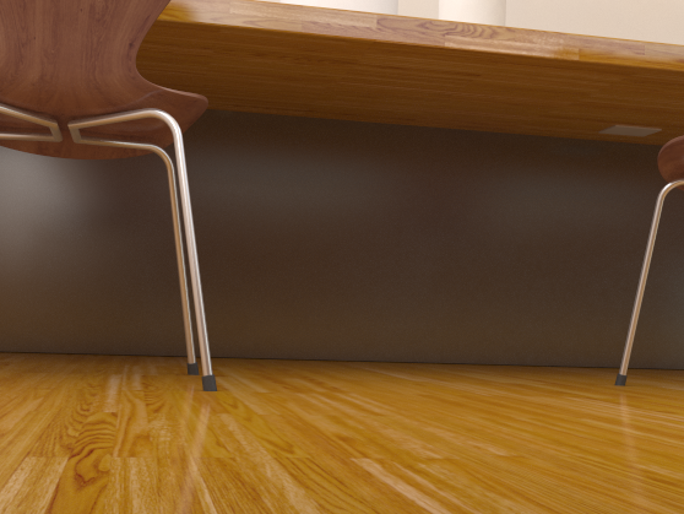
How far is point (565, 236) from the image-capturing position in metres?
2.62

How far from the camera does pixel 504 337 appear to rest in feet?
8.46

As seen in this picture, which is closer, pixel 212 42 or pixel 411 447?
pixel 411 447

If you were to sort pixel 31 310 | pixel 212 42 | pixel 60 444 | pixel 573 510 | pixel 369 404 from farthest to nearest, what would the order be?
pixel 31 310, pixel 212 42, pixel 369 404, pixel 60 444, pixel 573 510

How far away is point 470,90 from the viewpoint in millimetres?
2146

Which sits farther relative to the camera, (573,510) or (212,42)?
(212,42)

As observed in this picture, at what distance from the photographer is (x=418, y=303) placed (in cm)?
254

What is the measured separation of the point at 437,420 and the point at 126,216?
4.91 ft

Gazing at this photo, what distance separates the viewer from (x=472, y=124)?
2516 mm

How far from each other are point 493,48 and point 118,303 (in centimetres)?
105

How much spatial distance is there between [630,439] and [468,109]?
149 cm

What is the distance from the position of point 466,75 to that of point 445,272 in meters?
0.66

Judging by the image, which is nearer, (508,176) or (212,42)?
(212,42)

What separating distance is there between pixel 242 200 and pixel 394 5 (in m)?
1.62

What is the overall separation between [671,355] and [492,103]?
2.79 feet

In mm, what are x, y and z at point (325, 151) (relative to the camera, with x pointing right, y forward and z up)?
(-38, 2521, 245)

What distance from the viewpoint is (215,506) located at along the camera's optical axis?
55cm

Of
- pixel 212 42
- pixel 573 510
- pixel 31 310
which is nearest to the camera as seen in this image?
pixel 573 510

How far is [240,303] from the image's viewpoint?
97.1 inches

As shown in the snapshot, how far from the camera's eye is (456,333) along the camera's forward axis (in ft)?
8.39

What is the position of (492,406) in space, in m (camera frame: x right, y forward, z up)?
(0.18, 1.27, -0.17)

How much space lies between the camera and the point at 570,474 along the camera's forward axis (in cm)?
71

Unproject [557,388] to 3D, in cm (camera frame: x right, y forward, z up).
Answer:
(34, 169, -21)
